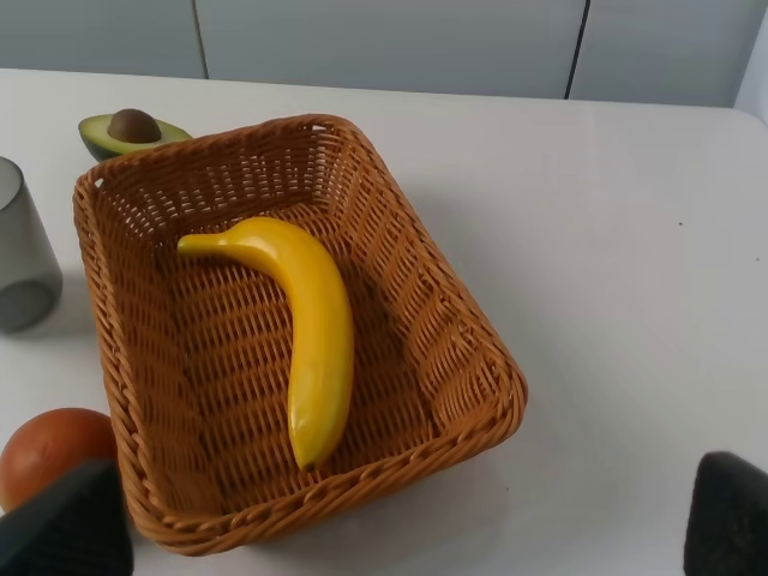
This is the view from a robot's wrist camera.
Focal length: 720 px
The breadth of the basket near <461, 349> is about 0.205 meters.
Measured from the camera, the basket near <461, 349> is 0.410 meters away.
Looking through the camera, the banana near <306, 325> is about 0.422 meters away.
